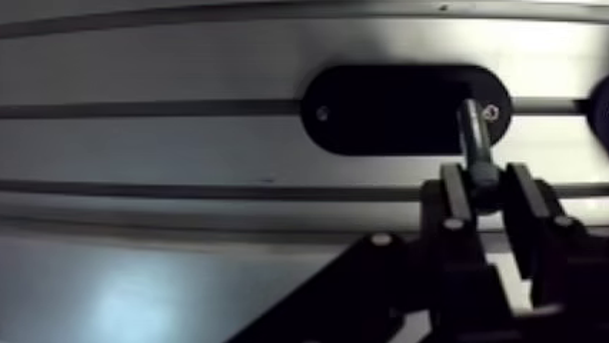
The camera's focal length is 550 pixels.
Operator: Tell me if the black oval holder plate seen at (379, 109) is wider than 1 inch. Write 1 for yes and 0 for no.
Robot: 1
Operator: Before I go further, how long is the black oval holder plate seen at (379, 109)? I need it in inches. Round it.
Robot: 4 inches
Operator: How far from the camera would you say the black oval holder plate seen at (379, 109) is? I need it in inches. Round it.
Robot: 10 inches
